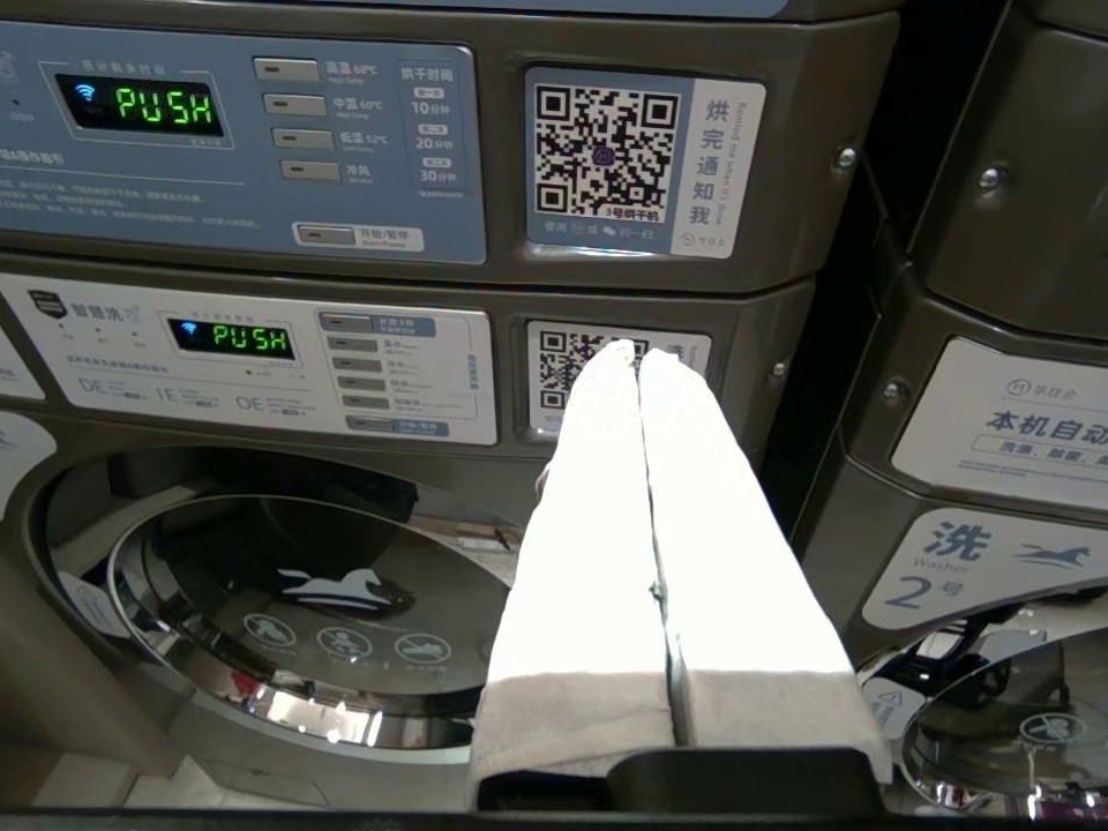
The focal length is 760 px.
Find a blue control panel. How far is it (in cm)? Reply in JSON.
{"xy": [163, 140], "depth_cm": 34.8}
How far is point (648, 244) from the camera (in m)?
0.378
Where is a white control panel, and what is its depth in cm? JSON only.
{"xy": [256, 357], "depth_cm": 44.7}
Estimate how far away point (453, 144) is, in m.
0.339
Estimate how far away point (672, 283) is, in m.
0.392
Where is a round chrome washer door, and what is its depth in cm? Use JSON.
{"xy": [313, 599], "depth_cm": 70.1}
